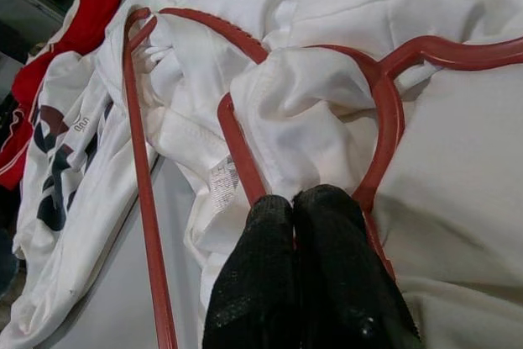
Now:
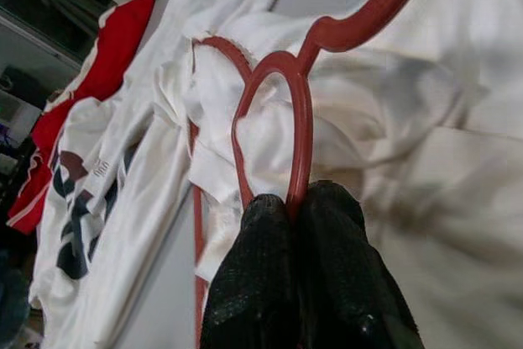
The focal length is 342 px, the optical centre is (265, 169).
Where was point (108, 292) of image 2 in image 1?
[84, 244]
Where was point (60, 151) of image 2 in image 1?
[40, 106]
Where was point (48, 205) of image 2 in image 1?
[29, 160]
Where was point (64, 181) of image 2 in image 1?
[45, 136]
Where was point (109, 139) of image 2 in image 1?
[90, 95]
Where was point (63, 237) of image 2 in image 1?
[44, 190]
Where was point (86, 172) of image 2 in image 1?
[66, 128]
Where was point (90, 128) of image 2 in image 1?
[70, 83]
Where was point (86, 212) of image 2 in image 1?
[66, 166]
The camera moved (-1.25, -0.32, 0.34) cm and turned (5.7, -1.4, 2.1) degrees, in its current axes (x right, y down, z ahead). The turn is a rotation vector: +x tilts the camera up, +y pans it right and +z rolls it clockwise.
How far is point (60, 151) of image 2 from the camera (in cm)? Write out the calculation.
In image 1: (40, 106)
Lens distortion: small
Corrected for the turn = (40, 106) rotated by (-5.7, 1.4, -2.1) degrees = (53, 149)
Shift in x = 53 - 60 = -7 px, too small to triangulate
Depth by eye: about 47.6 cm
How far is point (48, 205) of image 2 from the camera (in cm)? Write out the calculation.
In image 1: (29, 160)
Lens distortion: small
Corrected for the turn = (29, 160) rotated by (-5.7, 1.4, -2.1) degrees = (41, 202)
Shift in x = 41 - 48 = -7 px, too small to triangulate
Depth by eye: about 47.9 cm
